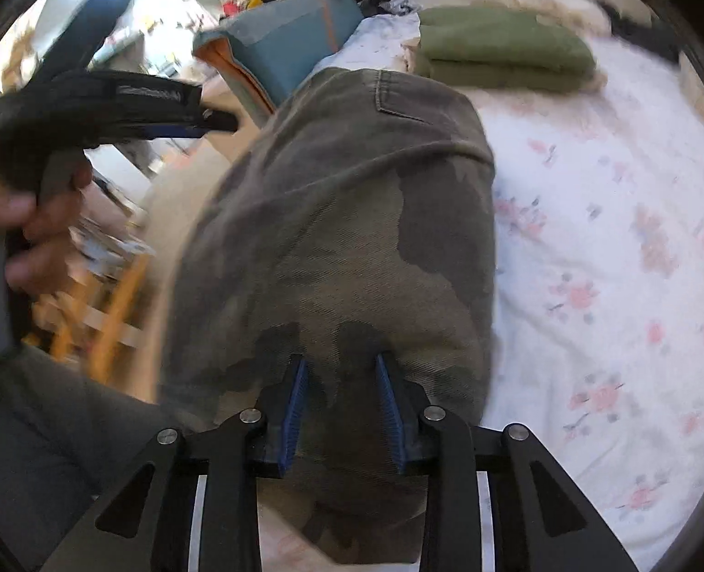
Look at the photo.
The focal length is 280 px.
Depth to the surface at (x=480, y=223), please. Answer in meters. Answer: 0.133 m
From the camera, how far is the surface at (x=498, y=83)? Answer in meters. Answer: 0.257 m
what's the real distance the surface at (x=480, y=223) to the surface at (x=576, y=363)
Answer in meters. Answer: 0.115 m
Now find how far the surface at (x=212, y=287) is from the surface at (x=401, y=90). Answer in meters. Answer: 0.167 m
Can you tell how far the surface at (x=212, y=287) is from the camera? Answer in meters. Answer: 0.143 m
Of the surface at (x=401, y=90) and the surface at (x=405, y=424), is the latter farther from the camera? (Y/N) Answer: N
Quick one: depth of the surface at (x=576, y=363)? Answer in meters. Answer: 0.136 m
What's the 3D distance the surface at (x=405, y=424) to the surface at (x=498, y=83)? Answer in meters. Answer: 0.395 m
